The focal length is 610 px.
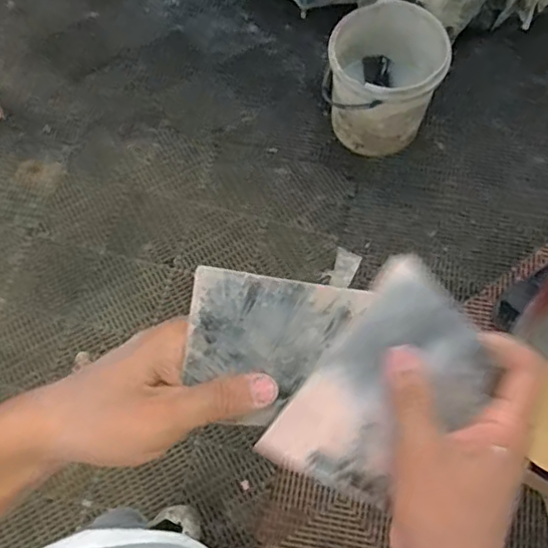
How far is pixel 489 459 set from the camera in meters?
0.33

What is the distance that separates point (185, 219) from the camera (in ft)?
5.59

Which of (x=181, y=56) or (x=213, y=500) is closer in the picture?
(x=213, y=500)

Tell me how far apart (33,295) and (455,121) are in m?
1.31

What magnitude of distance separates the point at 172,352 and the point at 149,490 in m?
1.20

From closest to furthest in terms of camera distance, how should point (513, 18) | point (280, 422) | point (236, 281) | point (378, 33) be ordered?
point (236, 281)
point (280, 422)
point (378, 33)
point (513, 18)

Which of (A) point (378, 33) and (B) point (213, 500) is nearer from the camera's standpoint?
(B) point (213, 500)

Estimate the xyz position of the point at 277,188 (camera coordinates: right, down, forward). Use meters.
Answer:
(0.010, -0.239, 1.692)

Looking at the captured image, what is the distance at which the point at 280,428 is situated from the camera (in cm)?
37.5

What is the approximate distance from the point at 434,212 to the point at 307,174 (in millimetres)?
374

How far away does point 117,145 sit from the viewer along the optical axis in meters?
1.74

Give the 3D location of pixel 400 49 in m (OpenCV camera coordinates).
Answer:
(0.348, -0.614, 1.656)

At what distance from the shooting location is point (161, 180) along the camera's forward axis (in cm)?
171.0

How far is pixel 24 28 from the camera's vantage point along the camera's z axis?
1969 mm

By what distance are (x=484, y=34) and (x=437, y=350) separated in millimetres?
1713

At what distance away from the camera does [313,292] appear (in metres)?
0.35

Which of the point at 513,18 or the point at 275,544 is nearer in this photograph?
the point at 275,544

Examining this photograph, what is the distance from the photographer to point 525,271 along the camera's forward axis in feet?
5.17

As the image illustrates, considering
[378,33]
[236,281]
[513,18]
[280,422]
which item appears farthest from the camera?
[513,18]

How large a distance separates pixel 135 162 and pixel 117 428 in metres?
1.49

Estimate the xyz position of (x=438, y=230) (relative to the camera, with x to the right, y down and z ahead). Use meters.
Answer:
(0.456, -0.121, 1.679)

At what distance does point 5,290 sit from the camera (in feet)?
5.39

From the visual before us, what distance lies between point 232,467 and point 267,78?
1.14m
